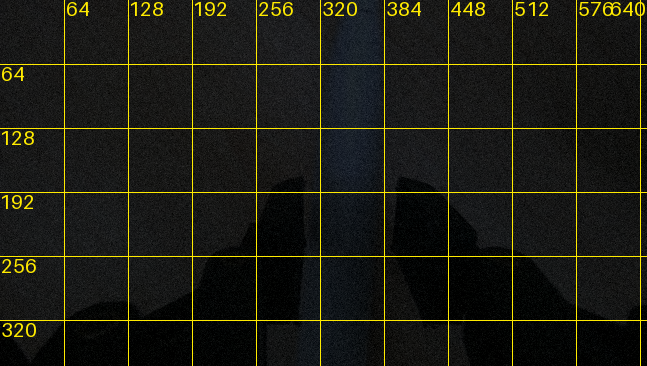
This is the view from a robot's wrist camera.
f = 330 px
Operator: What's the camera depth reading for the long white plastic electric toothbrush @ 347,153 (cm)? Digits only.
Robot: 11.3
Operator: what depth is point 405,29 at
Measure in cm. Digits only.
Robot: 13.6
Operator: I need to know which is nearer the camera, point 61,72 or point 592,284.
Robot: point 592,284
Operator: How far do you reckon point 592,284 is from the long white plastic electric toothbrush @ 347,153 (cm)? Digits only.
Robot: 10.4
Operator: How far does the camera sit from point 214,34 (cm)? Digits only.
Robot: 14.3
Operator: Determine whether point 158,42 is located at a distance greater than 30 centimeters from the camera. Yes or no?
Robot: No.
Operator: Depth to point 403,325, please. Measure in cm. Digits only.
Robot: 12.6
